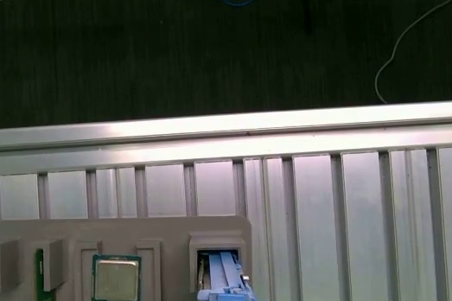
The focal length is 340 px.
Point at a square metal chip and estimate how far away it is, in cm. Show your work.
Pixel: (116, 272)
Opposite edges: (93, 279), (139, 280)
Apparent size = sqrt((139 - 93)**2 + (280 - 279)**2) = 46 px
Real size ~ 3.5 cm
Depth = focal length * real size / apparent size = 340 * 3.5 / 46 = 25.9 cm
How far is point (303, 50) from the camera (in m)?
1.095
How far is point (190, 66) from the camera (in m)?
1.088
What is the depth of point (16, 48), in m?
1.089
